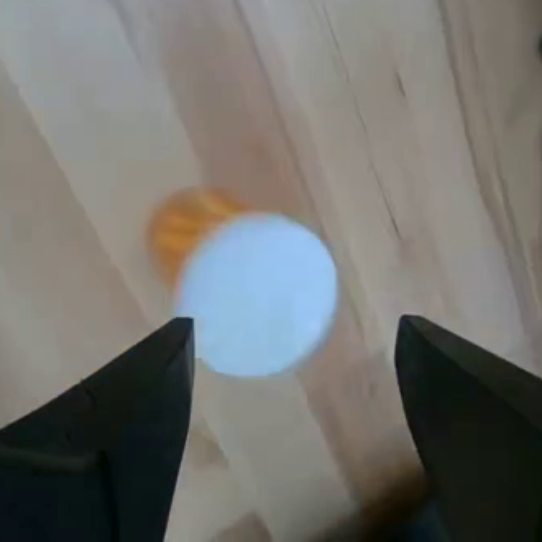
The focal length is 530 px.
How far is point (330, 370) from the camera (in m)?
0.240
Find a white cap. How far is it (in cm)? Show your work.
Location: (258, 280)
Edge pixels: (256, 214), (256, 376)
Apparent size = 376 − 214 = 162 px
True size ≈ 4.6 cm
Depth = focal length × true size ÷ apparent size = 530 × 4.6 ÷ 162 = 15.0 cm
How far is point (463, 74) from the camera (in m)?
0.222
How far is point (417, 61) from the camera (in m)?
0.213
